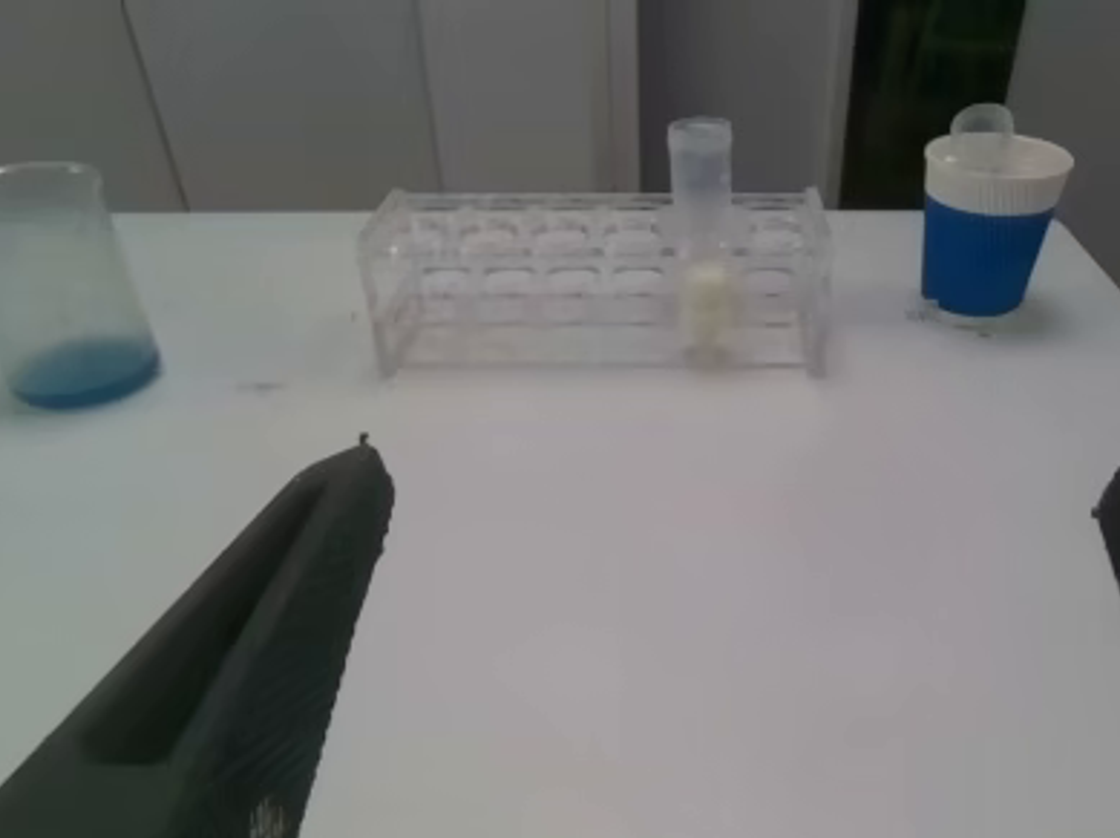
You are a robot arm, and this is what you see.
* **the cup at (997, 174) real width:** 6.8 cm
